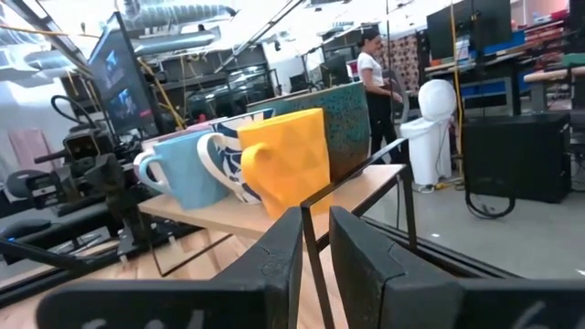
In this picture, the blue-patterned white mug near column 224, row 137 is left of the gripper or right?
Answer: Left
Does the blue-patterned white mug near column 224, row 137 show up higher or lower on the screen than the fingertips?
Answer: Higher
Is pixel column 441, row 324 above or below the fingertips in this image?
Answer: Below
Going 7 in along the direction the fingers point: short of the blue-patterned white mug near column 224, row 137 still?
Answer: Yep
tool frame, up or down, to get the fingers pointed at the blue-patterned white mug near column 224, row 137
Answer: Down
